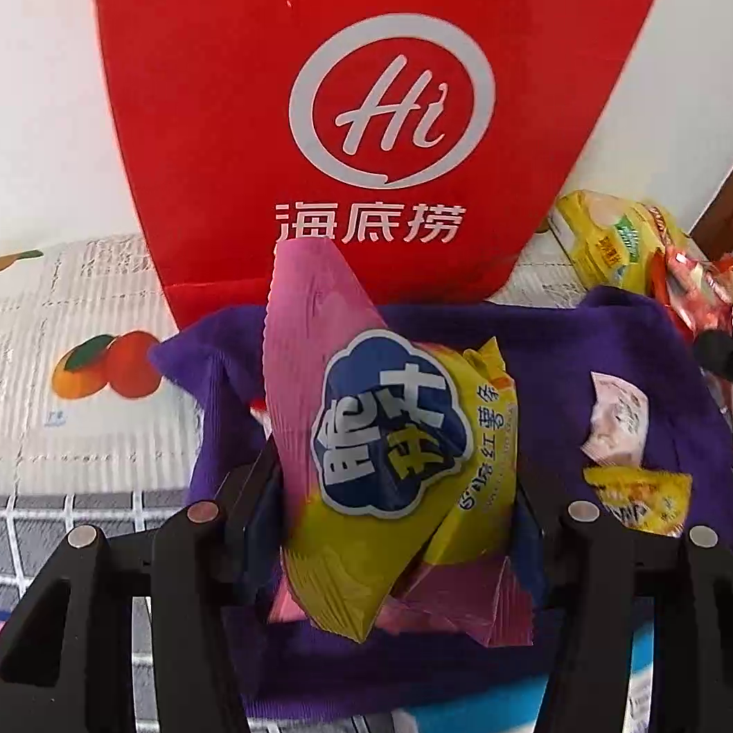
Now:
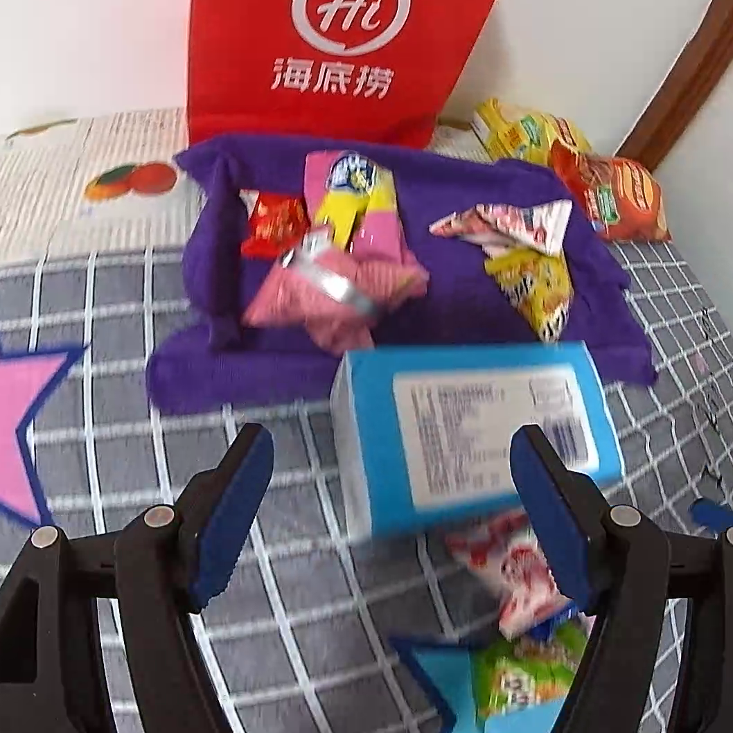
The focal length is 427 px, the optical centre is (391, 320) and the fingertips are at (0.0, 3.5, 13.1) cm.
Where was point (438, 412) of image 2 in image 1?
out of view
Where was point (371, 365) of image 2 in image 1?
[445, 730]
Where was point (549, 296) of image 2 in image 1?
[663, 527]
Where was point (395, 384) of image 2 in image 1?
out of view
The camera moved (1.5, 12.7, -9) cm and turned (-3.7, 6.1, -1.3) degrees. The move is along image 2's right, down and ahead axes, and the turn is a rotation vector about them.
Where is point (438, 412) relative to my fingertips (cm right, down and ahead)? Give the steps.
Match in image 1: out of view, so can't triangulate
Depth by eye ≈ 19.7 cm
Right of the camera = (x - centre x) · depth / focal length = (438 - 391) · 19.7 / 427 = 2.2 cm
Down from the camera = (y - centre y) · depth / focal length = (412 - 320) · 19.7 / 427 = 4.2 cm
From the fingertips = (right, down, depth) - fingertips = (2.2, 4.2, 19.7) - (0.0, 3.5, 13.1) = (2.2, 0.7, 6.6) cm
If I closed now, would that point be between the fingertips? no
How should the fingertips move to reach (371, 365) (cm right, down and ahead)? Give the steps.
Match in image 1: (445, 730)
Lens distortion: too large to triangulate
Depth by eye ≈ 20.2 cm
Right of the camera = (x - centre x) · depth / focal length = (371 - 391) · 20.2 / 427 = -0.9 cm
Down from the camera = (y - centre y) · depth / focal length = (365 - 320) · 20.2 / 427 = 2.1 cm
From the fingertips = (right, down, depth) - fingertips = (-0.9, 2.1, 20.2) - (0.0, 3.5, 13.1) = (-0.9, -1.4, 7.1) cm
If I closed now, would that point be between the fingertips? no
